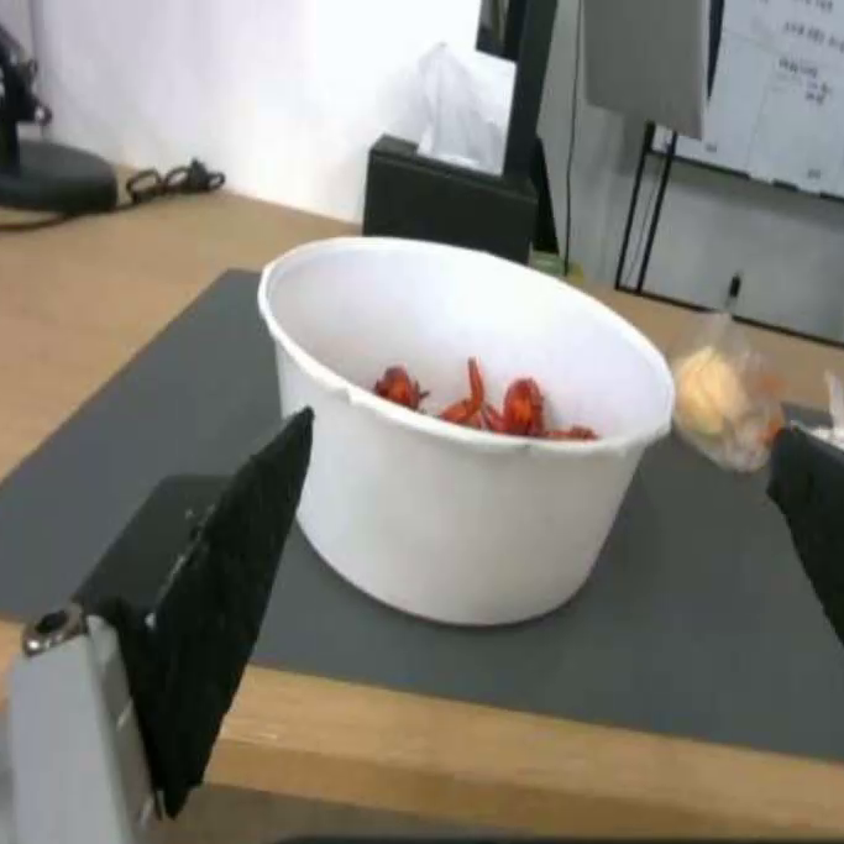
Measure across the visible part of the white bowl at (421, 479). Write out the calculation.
Physical size ≈ 21.8 cm
Endpoints: (380, 599), (497, 259)
Size in the image = √((497 − 380)² + (599 − 259)²) = 360 px
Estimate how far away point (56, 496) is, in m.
0.300
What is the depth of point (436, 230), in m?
0.705
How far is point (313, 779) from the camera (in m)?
0.243
